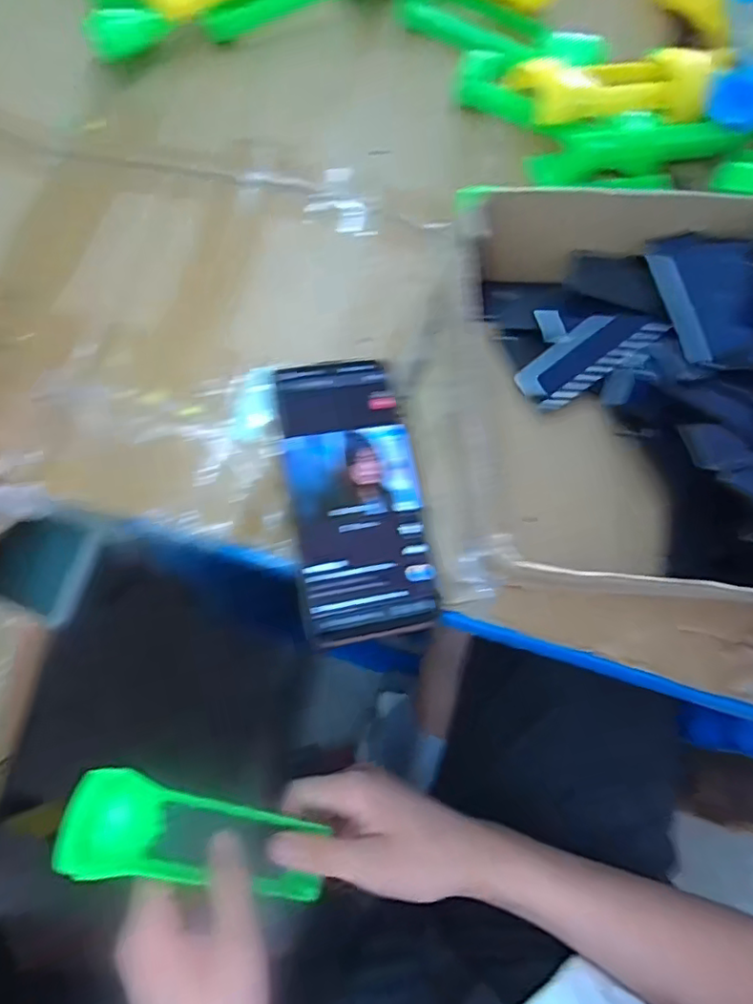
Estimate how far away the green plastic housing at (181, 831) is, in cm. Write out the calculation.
Edges: (64, 809), (330, 833)
Physical span across the line of sight ≈ 15.8 cm
Span in pixels = √((330 - 64)² + (833 - 809)²) = 267 px
Focal length ≈ 590 px
Distance = focal length × physical span / span in pixels = 590 × 15.8 / 267 = 34.9 cm
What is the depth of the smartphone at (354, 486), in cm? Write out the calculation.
Edges: (332, 362), (378, 637)
Physical span across the line of sight ≈ 16.3 cm
Span in pixels = √((378 - 332)² + (637 - 362)²) = 279 px
Distance = focal length × physical span / span in pixels = 590 × 16.3 / 279 = 34.5 cm
